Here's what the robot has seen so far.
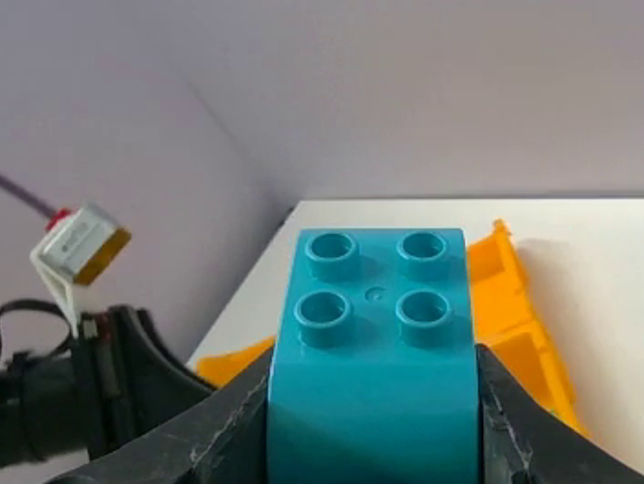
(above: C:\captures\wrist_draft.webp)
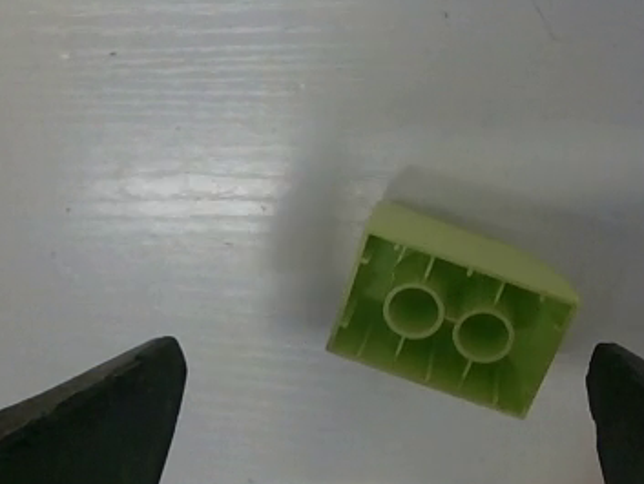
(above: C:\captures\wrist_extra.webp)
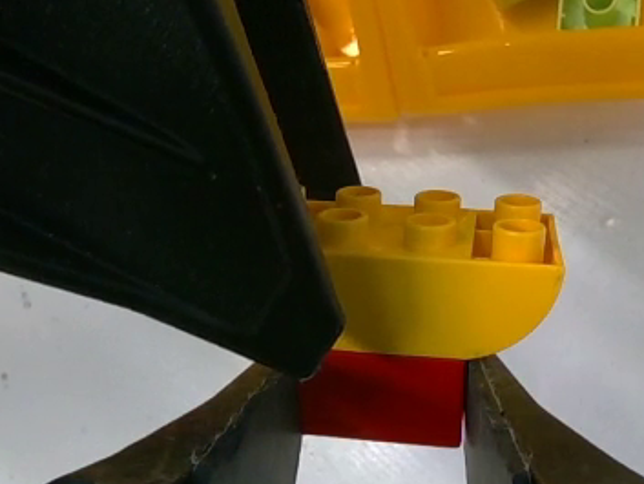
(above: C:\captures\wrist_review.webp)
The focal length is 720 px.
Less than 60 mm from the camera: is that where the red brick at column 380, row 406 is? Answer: No
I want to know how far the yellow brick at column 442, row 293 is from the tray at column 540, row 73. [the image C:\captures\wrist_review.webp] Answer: 169 mm
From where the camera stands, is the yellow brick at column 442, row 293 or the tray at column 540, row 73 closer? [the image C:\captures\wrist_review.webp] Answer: The yellow brick
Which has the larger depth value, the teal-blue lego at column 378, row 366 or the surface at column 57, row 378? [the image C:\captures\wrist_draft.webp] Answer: The surface at column 57, row 378
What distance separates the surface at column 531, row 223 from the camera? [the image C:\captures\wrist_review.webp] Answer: 122 mm
